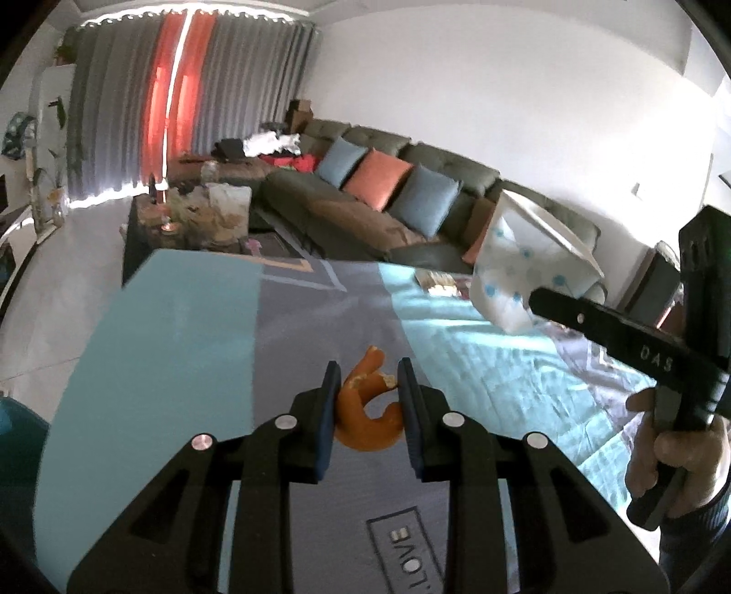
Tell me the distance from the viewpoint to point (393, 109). approx. 2.142 m
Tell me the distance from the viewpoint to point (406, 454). approx. 0.190 m
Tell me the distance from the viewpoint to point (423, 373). approx. 0.267 m
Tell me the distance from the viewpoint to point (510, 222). approx. 0.147 m
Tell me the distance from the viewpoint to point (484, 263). approx. 0.168 m
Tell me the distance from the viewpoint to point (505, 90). approx. 1.403 m
